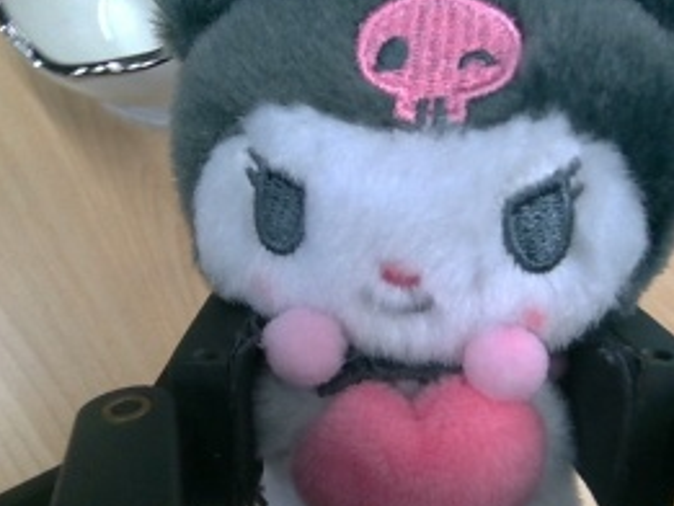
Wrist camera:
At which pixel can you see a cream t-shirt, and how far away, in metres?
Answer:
I can't find the cream t-shirt in this picture.
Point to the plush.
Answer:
(419, 246)
